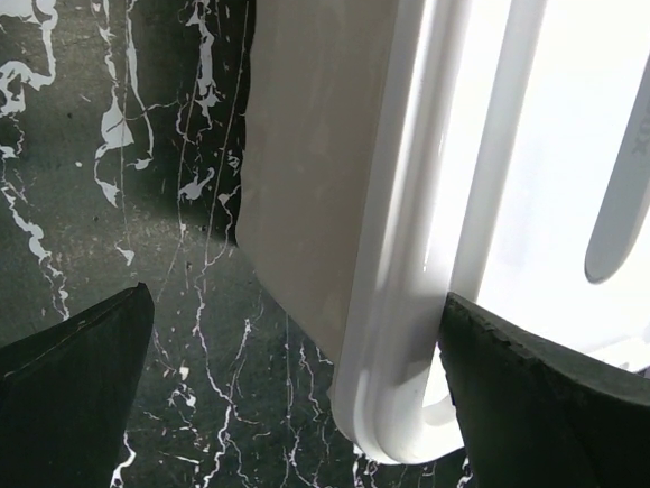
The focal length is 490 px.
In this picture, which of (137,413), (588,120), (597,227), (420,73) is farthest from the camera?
(137,413)

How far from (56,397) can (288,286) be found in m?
0.104

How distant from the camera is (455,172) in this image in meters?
0.121

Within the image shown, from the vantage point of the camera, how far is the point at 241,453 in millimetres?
328

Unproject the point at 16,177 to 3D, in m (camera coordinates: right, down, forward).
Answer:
(-0.133, -0.029, 0.200)

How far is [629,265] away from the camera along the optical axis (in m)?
0.203

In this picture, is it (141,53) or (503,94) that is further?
(141,53)

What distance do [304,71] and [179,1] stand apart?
0.092m

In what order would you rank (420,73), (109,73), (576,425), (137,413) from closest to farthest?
1. (576,425)
2. (420,73)
3. (109,73)
4. (137,413)

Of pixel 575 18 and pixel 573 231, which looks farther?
pixel 573 231

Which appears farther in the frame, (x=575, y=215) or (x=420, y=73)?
(x=575, y=215)

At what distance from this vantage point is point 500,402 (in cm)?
10.5

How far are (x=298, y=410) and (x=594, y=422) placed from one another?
294 mm

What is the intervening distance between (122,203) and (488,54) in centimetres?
18.0

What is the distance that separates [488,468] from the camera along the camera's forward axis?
0.112 m

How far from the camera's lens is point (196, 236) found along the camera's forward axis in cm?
25.7

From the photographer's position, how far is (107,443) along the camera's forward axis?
114 mm

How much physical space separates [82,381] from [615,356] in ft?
0.711

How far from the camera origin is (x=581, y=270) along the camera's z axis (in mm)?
180

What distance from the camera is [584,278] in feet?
0.602

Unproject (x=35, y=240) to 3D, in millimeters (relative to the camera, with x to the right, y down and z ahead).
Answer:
(-132, -2, 212)

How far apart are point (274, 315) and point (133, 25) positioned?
0.591 feet

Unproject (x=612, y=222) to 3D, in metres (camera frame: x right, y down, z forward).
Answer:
(0.106, -0.008, 0.183)
